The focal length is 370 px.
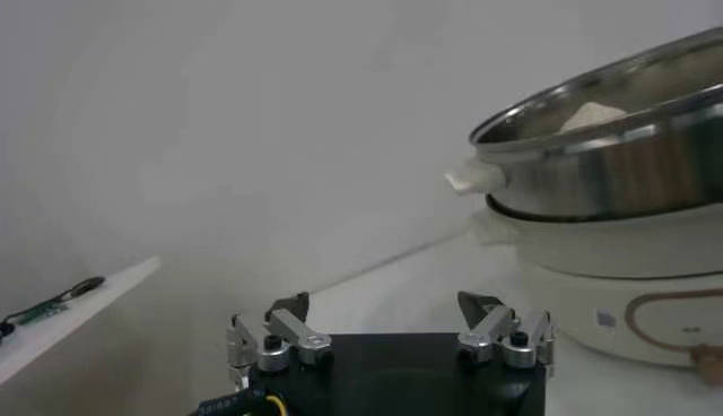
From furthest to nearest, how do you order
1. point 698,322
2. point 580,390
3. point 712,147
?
point 580,390
point 698,322
point 712,147

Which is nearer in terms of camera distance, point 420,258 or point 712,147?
point 712,147

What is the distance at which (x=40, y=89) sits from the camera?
0.63m

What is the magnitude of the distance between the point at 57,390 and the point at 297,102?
827mm

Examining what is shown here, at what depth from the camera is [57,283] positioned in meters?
0.73

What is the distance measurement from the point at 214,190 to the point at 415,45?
447mm

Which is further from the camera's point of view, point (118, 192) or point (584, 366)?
point (118, 192)

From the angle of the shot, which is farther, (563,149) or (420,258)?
(420,258)

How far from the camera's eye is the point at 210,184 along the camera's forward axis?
69.5cm

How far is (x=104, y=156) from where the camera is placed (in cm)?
66.9

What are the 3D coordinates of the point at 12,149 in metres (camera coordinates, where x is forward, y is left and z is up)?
(0.659, 0.622, 0.114)

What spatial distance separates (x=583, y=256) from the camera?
0.30 metres

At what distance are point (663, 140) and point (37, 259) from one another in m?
0.96

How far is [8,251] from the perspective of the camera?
2.331 feet

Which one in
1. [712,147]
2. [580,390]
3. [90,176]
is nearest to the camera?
[712,147]

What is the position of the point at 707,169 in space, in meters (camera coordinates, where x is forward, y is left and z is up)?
(0.231, -0.216, 0.028)

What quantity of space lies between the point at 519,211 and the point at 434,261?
0.35 m

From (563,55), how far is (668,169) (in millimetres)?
508

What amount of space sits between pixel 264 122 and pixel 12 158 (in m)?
0.46

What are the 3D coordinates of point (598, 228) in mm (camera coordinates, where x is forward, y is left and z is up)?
(278, -178, -11)

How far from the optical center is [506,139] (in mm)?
443

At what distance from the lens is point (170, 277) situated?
29.33 inches

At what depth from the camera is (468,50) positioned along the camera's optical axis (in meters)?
0.65
